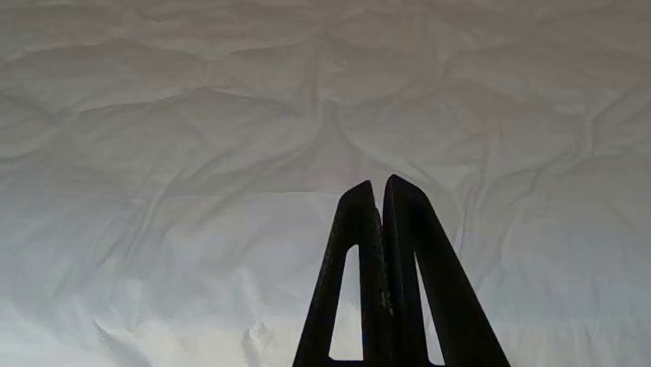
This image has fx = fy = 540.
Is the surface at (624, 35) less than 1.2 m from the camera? yes
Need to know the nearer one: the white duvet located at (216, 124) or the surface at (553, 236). the surface at (553, 236)
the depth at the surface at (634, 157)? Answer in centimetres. about 53.4 cm
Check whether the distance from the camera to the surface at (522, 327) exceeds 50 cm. no
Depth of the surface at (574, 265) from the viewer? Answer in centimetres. about 44.6 cm
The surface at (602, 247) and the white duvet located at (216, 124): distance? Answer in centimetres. about 40.7 cm
